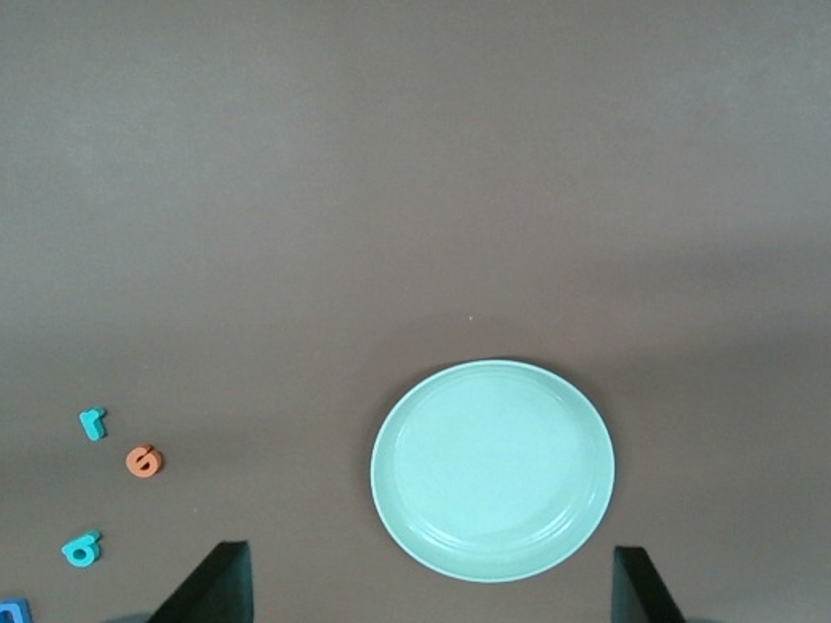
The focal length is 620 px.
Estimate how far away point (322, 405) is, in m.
0.506
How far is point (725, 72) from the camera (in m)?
0.451
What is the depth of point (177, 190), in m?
0.461
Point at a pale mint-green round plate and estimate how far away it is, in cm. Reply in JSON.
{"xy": [494, 464], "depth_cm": 51.9}
